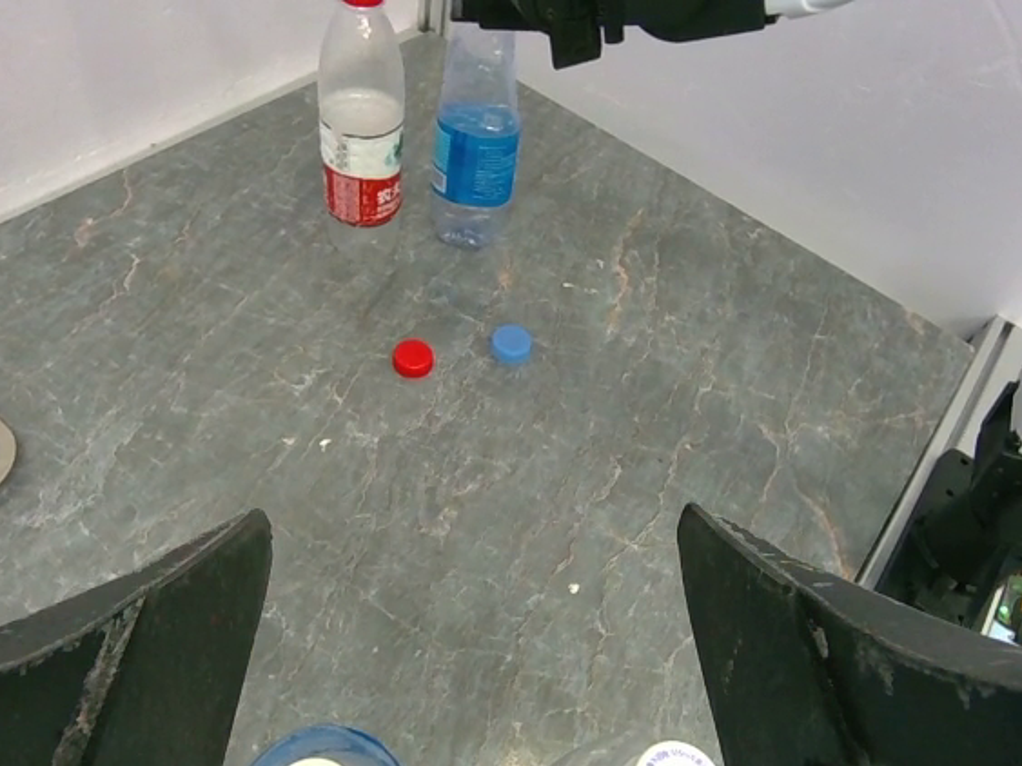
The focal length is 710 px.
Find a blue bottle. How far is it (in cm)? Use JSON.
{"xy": [478, 122], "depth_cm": 54.8}
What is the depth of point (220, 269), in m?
0.595
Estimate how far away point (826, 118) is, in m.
0.684
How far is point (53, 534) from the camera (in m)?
0.450
